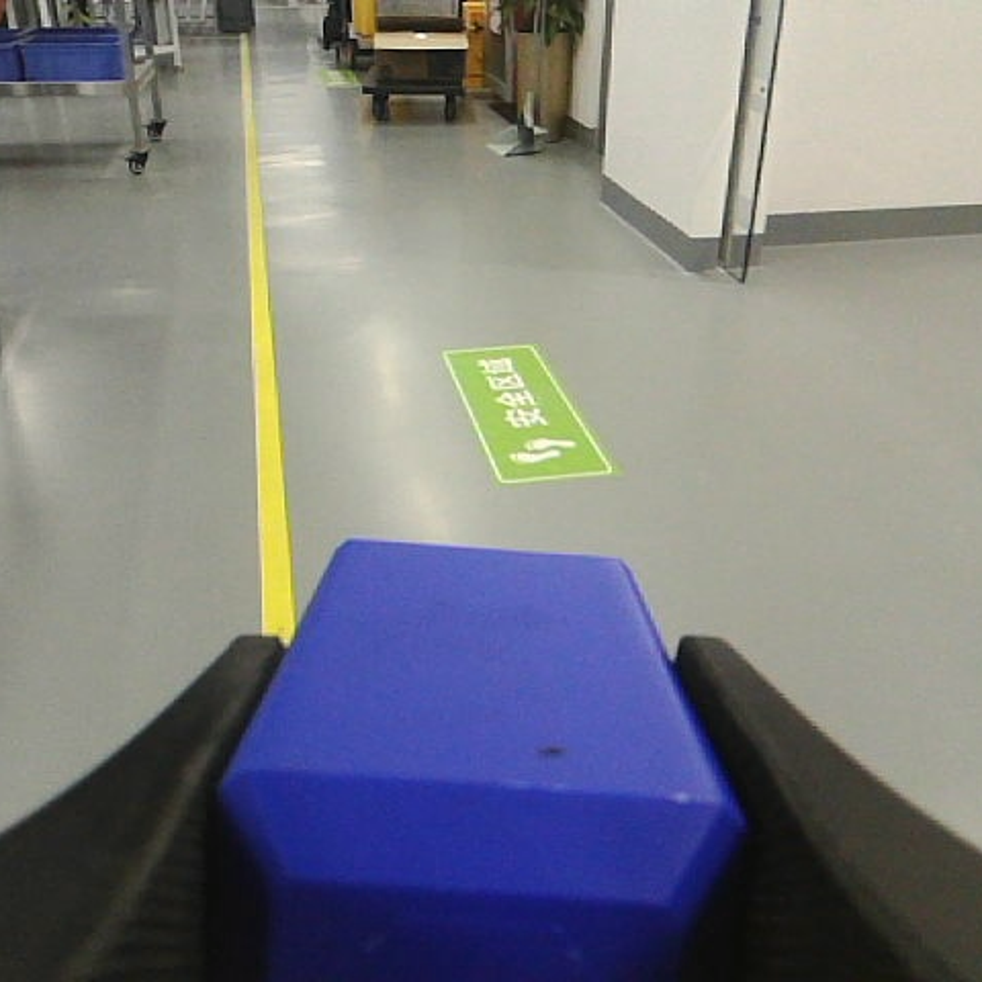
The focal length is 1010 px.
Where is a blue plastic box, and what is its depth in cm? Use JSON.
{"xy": [473, 792], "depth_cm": 9.0}
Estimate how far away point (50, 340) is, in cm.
283.1
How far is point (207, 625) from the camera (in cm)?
173.2
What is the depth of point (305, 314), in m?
3.055
